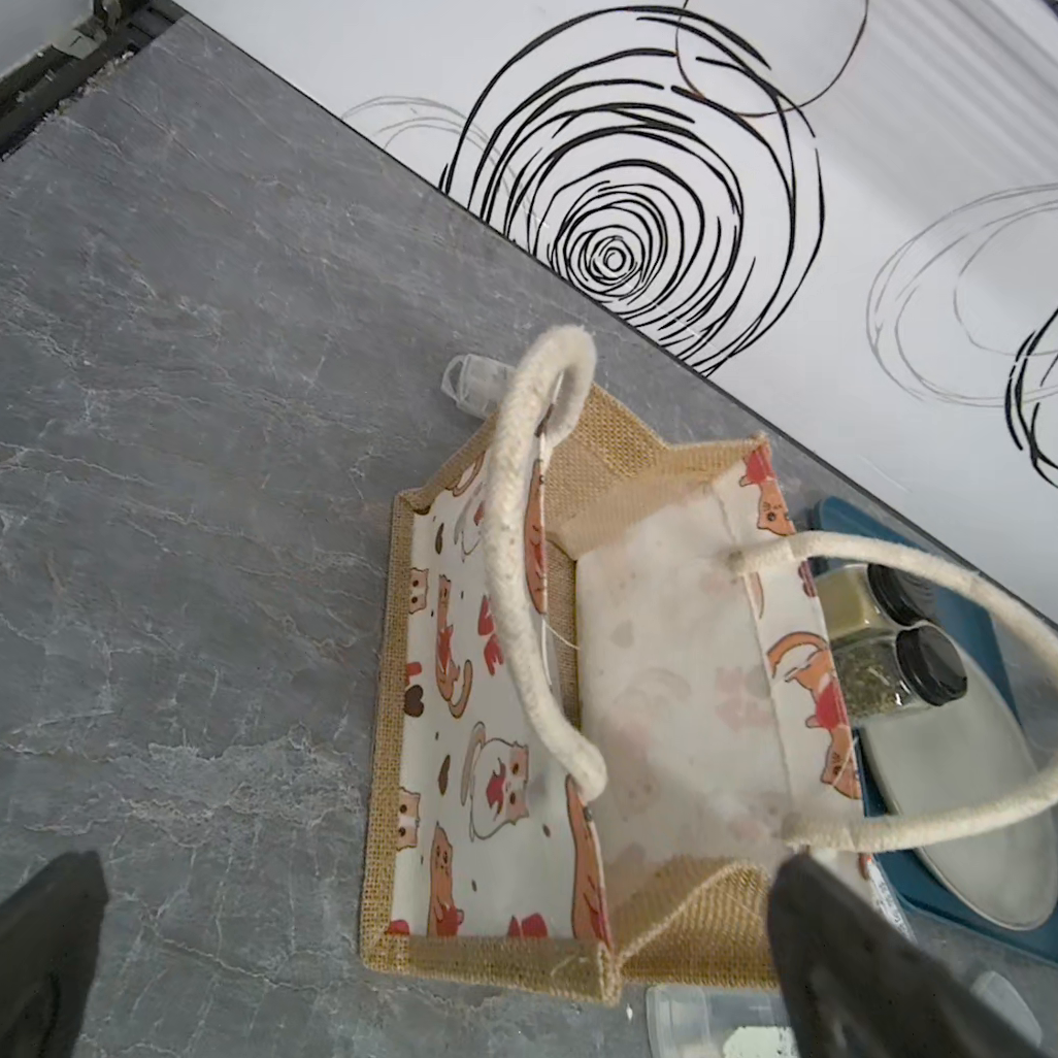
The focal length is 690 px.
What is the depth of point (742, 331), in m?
0.63
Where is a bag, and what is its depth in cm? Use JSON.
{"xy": [597, 691], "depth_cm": 38.2}
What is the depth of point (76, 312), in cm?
36.3
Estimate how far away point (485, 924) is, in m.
0.25
